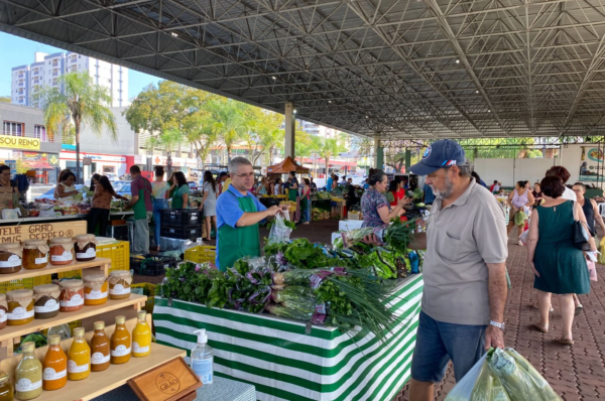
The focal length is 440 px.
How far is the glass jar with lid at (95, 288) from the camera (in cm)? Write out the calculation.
Opposite edges: (95, 271), (95, 305)
Physical size ~ 15.2 cm
Size in pixels = 305 - 271 = 34 px
Depth = focal length * physical size / size in pixels = 440 * 15.2 / 34 = 196.7 cm
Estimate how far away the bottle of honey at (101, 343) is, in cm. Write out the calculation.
Opposite edges: (99, 320), (100, 371)
Physical size ~ 21.5 cm
Size in pixels = sqrt((100 - 99)**2 + (371 - 320)**2) = 51 px
Depth = focal length * physical size / size in pixels = 440 * 21.5 / 51 = 185.5 cm
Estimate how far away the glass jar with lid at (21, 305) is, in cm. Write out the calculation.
Opposite edges: (19, 289), (19, 325)
Physical size ~ 14.2 cm
Size in pixels = 325 - 289 = 36 px
Depth = focal length * physical size / size in pixels = 440 * 14.2 / 36 = 173.6 cm
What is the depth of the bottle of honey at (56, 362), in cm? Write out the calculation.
Opposite edges: (54, 334), (54, 390)
Physical size ~ 21.5 cm
Size in pixels = 390 - 334 = 56 px
Depth = focal length * physical size / size in pixels = 440 * 21.5 / 56 = 168.9 cm
